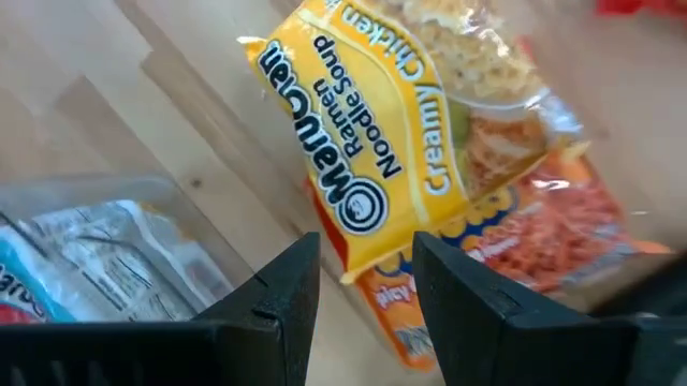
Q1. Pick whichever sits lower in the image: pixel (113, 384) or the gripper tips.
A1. Pixel (113, 384) is lower in the image.

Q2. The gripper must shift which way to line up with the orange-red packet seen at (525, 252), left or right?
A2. For the orange-red packet seen at (525, 252), it's right.

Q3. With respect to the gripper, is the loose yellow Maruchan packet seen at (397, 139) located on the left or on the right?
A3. Going by the photo, right.

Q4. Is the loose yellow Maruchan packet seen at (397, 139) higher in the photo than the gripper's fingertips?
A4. Yes.

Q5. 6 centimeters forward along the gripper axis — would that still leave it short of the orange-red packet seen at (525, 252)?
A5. no

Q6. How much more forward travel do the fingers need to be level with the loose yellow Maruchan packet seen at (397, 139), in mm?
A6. Close to 42 millimeters.

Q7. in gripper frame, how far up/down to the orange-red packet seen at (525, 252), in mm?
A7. You'd move 24 millimeters down.

